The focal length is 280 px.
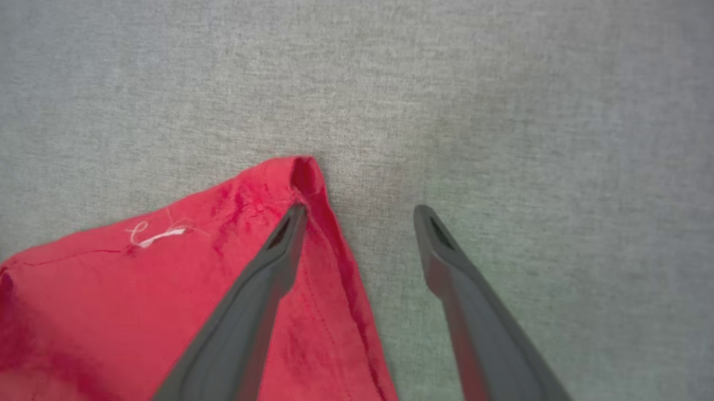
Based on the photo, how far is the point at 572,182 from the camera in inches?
4.15

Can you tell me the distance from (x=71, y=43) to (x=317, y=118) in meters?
0.150

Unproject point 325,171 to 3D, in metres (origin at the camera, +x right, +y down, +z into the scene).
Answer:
(-0.013, -0.011, 0.117)

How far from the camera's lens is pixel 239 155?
12.3 cm

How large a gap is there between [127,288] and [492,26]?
0.205 m

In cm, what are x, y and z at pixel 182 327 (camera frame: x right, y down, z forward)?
(-8.2, 6.2, 12.7)

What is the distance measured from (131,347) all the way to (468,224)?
17.0cm

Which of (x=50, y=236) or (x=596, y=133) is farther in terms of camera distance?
(x=50, y=236)

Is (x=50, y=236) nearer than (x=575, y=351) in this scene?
No

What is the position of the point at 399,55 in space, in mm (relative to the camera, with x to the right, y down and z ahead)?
(18, -60, 114)

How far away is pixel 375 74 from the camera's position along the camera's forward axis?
0.115m

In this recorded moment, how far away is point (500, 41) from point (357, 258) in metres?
0.107

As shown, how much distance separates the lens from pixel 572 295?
0.106 metres

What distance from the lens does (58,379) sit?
0.133 m

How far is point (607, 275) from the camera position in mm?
104

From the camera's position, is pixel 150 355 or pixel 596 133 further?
pixel 150 355

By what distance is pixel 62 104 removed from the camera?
0.139 meters

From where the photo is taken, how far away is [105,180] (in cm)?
13.3

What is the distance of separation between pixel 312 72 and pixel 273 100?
21 millimetres

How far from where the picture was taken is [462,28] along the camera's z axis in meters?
0.112

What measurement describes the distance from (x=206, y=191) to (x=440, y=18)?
12.7 cm
